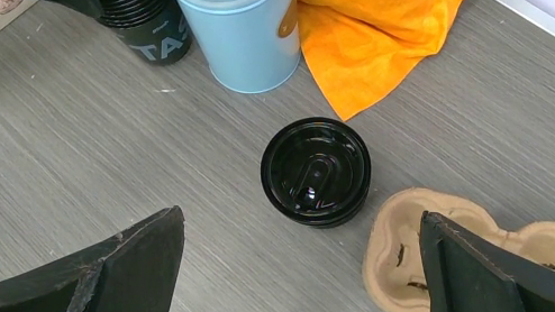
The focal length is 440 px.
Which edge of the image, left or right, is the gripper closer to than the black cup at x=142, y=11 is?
right
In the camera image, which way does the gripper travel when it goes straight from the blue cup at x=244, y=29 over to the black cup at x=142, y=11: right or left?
left
